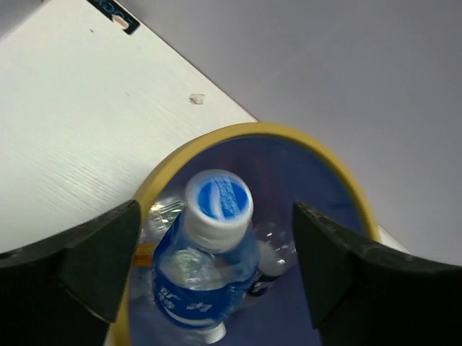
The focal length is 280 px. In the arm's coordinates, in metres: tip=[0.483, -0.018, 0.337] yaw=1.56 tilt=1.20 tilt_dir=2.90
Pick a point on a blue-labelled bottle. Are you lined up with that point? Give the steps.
Blue-labelled bottle: pixel (206, 257)
Spot straight below the gripper: (113, 232)
Error right in the picture: about 0.031 m
Error up in the picture: about -0.028 m
Picture right, in the arm's axes = (cos(yaw), sin(yaw)) = (cos(1.56), sin(1.56)) = (0.011, 1.000)
Picture up, in the arm's axes = (-sin(yaw), cos(yaw)) = (-1.000, 0.011)
Move = error right * picture right + error up * picture up = 0.031 * (0.011, 1.000) + (-0.028) * (-1.000, 0.011) = (0.028, 0.031) m
New position = tip + move = (0.483, -0.018) + (0.028, 0.031) = (0.511, 0.013) m
Distance to move = sqrt(0.028^2 + 0.031^2) = 0.042 m
Lined up (within 0.02 m)? 0.042 >= 0.02, so no
